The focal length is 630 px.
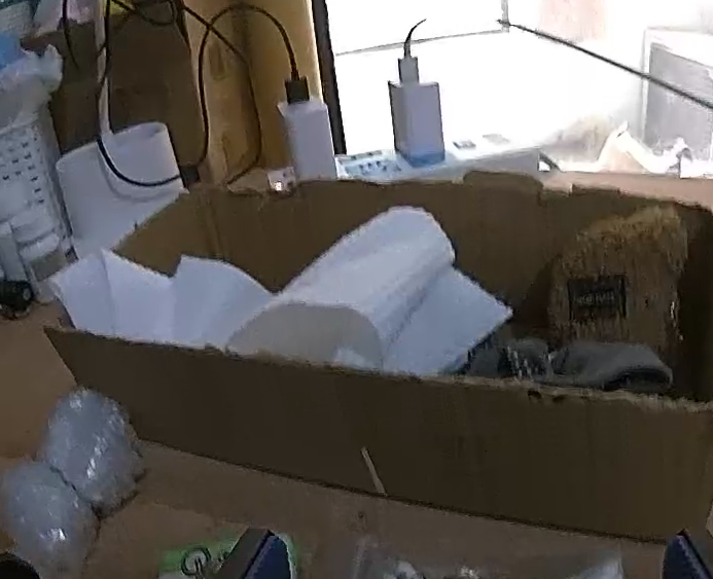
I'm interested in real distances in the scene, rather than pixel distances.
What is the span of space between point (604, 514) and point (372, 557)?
75 mm

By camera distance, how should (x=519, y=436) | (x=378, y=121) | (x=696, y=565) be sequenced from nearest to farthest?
(x=696, y=565), (x=519, y=436), (x=378, y=121)

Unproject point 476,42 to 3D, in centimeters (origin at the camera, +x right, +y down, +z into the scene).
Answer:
(38.9, -87.5, 208.6)

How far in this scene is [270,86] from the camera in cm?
59.7

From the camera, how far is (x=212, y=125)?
529 millimetres

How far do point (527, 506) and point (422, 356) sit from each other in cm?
6.2

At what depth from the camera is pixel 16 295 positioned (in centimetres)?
40.8

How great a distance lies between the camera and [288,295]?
0.658 feet

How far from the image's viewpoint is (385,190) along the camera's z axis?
0.961ft

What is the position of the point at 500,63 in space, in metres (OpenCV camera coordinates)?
(0.474, -0.804, 2.090)

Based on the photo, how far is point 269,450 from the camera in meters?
0.229

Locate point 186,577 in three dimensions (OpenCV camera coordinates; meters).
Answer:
(-0.056, 0.086, 0.178)

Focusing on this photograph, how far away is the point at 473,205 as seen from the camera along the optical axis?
10.96 inches

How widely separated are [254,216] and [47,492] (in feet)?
0.571

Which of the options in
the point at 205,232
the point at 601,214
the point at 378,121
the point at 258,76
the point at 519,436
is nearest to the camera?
the point at 519,436

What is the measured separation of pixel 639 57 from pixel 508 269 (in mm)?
1765

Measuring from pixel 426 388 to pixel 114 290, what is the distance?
160mm

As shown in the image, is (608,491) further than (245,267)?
No

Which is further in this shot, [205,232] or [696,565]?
[205,232]

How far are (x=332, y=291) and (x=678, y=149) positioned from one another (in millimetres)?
2216

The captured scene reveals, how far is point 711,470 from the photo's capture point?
152 millimetres

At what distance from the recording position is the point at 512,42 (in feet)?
6.701

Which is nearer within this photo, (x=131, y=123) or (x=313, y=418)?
(x=313, y=418)
